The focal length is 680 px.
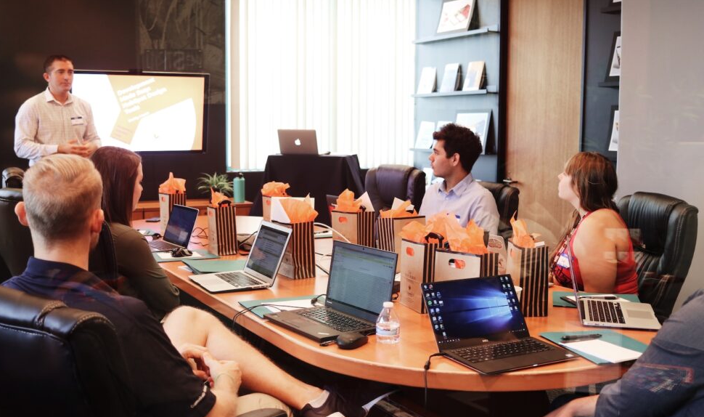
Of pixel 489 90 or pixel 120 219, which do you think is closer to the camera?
pixel 120 219

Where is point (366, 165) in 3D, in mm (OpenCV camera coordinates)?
(153, -446, 7012)

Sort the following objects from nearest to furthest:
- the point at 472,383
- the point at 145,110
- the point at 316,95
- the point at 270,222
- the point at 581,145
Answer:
the point at 472,383 < the point at 270,222 < the point at 581,145 < the point at 145,110 < the point at 316,95

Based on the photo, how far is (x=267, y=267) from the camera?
8.92ft

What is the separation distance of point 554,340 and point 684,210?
94 centimetres

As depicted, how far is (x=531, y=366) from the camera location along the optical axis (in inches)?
69.4

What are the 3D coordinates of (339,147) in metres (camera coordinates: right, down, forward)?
(-0.13, -0.62, 6.92)

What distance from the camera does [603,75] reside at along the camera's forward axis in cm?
433

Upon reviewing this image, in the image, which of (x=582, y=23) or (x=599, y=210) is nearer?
(x=599, y=210)

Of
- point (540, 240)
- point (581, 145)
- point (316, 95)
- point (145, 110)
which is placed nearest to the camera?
point (540, 240)

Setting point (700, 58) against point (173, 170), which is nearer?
point (700, 58)

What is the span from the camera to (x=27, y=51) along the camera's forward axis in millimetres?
5122

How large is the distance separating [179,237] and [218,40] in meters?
2.98

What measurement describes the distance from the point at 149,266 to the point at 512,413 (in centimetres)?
137

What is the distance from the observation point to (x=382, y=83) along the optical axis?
22.8 feet

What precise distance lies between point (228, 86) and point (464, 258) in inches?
177

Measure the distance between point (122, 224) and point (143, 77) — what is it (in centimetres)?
332

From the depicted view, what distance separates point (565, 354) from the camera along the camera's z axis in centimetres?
184

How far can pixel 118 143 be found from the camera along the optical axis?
17.8 feet

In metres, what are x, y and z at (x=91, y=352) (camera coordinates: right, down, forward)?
(-0.40, 0.22, 1.03)

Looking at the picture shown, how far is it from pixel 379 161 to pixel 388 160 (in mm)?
94

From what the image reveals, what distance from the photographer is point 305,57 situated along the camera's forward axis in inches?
262

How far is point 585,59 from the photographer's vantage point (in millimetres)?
4627
